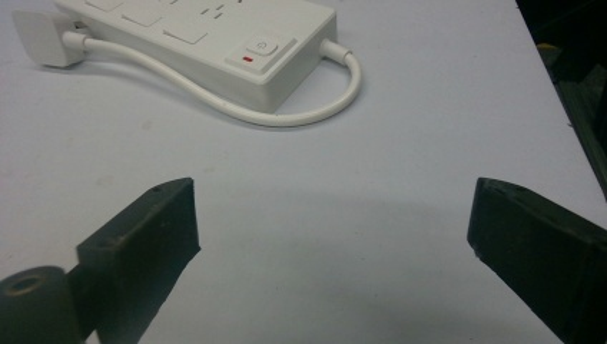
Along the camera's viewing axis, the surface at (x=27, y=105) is 21.1 centimetres out.
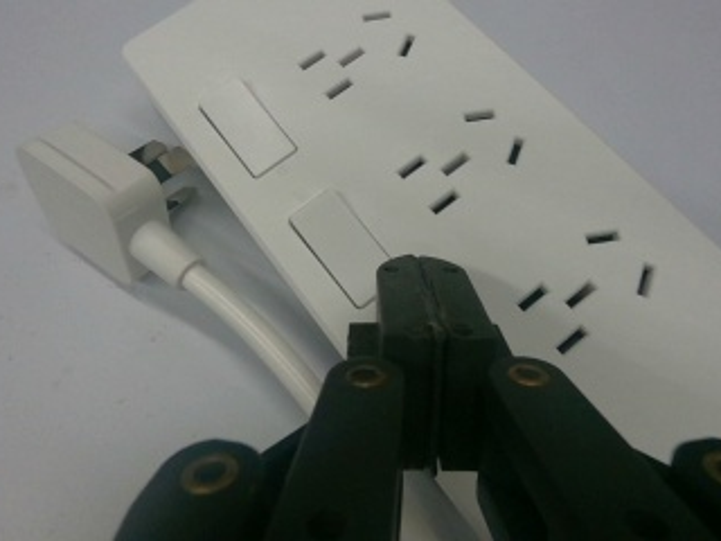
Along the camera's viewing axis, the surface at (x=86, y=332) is 14.4 centimetres out.
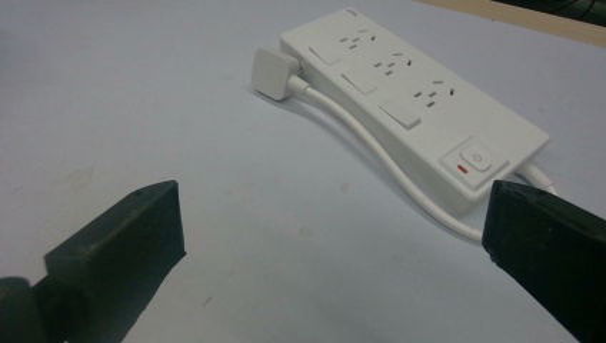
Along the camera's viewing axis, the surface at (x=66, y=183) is 22.0 centimetres out.
